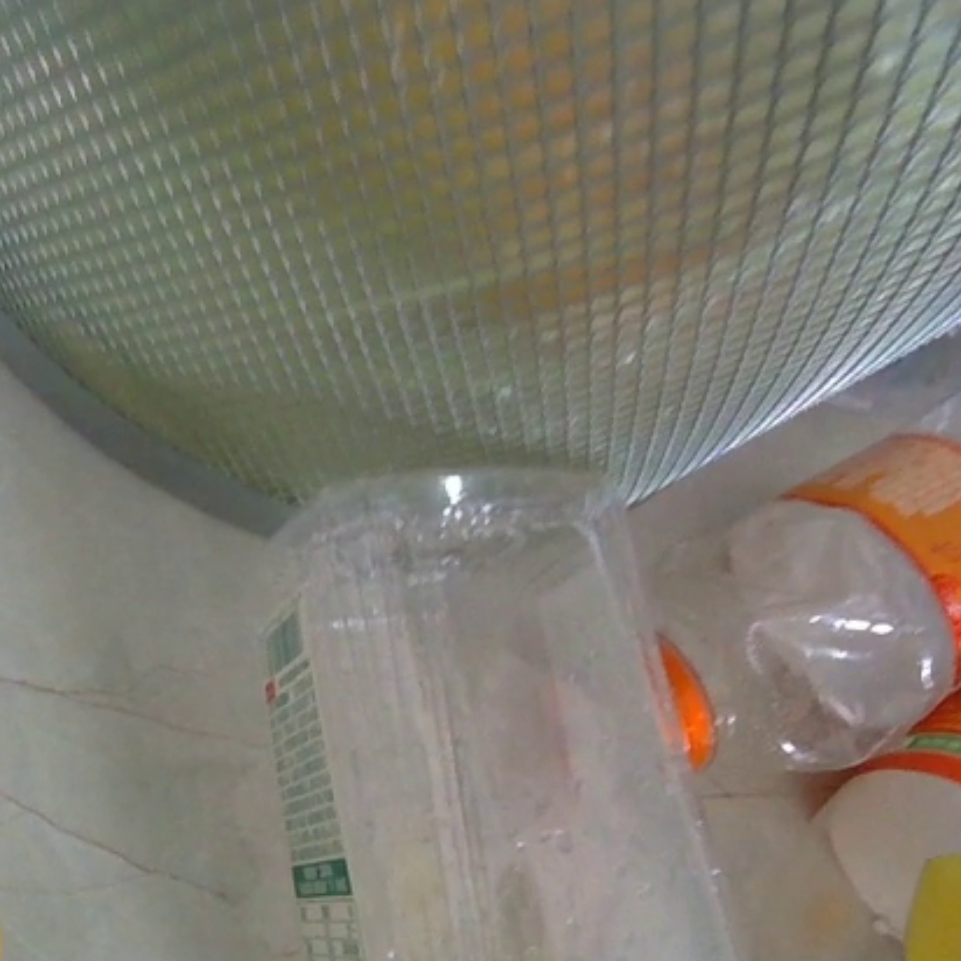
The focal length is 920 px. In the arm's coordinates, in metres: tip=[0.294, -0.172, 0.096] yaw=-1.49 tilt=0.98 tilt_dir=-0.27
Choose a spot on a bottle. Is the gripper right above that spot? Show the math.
Bottle: pixel (861, 595)
Where the gripper would land: (321, 931)
Error right in the image ≈ 0.103 m
Error up in the image ≈ 0.062 m
Image right, in the arm's axes = (cos(yaw), sin(yaw)) = (cos(-1.49), sin(-1.49)) = (0.081, -0.997)
Image up, in the arm's axes = (-sin(yaw), cos(yaw)) = (0.997, 0.081)
Move = error right * image right + error up * image up = 0.103 * (0.081, -0.997) + 0.062 * (0.997, 0.081) = (0.070, -0.098) m
Goal = tip + move = (0.294, -0.172) + (0.070, -0.098) = (0.364, -0.270) m
Length of the move = sqrt(0.070^2 + (-0.098)^2) = 0.120 m
Lined up (within 0.02 m)? 0.120 >= 0.02, so no
